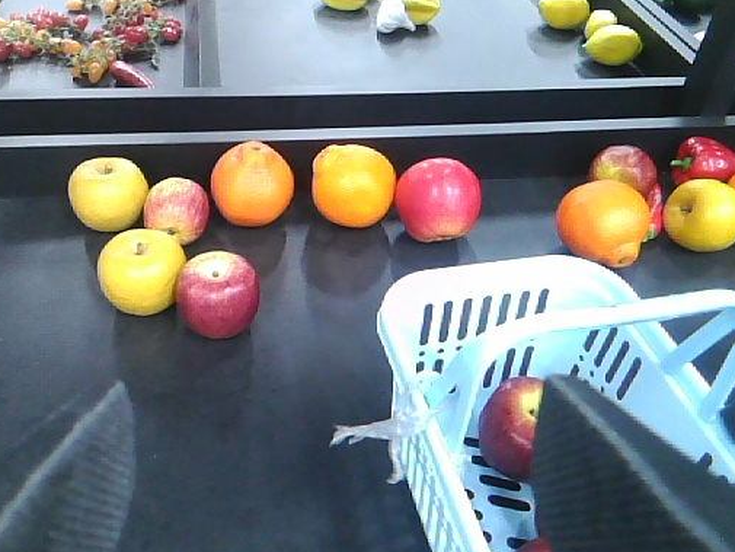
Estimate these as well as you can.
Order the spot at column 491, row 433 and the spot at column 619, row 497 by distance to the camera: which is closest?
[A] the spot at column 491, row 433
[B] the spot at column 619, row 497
[B] the spot at column 619, row 497
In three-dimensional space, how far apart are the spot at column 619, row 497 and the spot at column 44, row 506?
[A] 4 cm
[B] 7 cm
[B] 7 cm
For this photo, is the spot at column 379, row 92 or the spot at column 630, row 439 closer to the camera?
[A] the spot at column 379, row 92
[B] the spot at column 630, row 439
[B] the spot at column 630, row 439
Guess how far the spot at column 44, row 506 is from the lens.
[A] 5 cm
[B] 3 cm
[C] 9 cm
[C] 9 cm
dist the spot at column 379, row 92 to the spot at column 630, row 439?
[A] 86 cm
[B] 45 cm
[A] 86 cm
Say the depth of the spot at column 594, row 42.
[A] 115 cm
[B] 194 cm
[A] 115 cm
